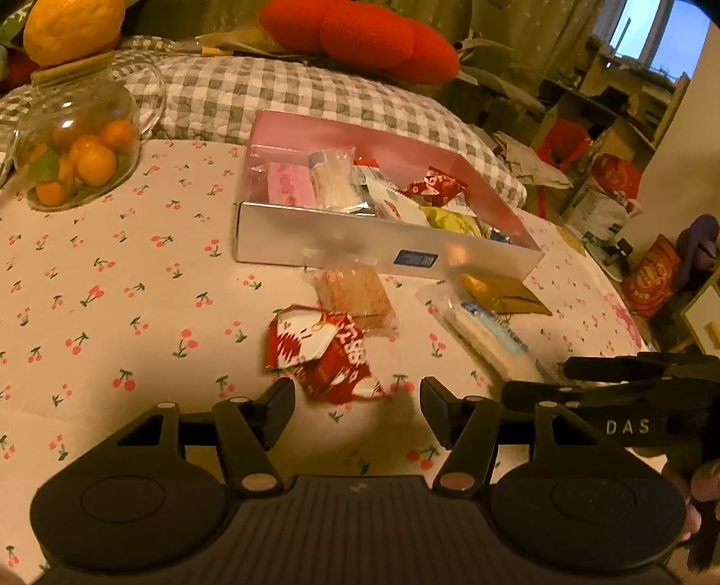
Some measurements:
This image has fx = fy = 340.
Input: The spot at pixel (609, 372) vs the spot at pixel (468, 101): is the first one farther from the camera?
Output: no
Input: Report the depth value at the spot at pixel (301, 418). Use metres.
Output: roughly 0.16 meters
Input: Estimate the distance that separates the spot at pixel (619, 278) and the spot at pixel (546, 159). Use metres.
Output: roughly 0.69 meters
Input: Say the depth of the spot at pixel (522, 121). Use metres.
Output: roughly 1.83 meters
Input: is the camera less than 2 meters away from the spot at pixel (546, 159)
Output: yes
